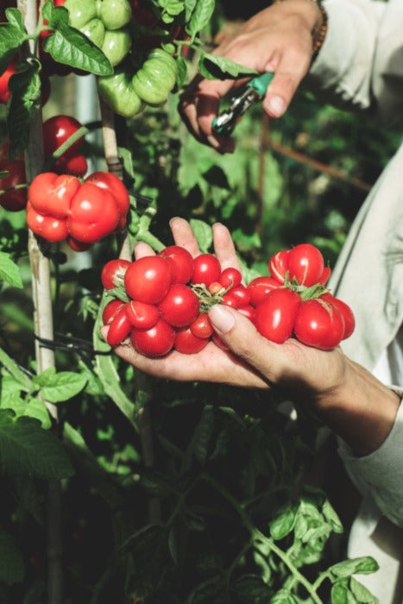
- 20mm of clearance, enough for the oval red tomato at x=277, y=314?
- Nope.
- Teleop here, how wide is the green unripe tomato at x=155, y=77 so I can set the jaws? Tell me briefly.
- The real-world width of the green unripe tomato at x=155, y=77 is close to 40mm.
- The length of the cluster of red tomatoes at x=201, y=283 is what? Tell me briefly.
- The object referred to as the cluster of red tomatoes at x=201, y=283 is roughly 184mm long.
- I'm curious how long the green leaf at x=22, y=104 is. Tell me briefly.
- The object referred to as the green leaf at x=22, y=104 is roughly 68mm long.
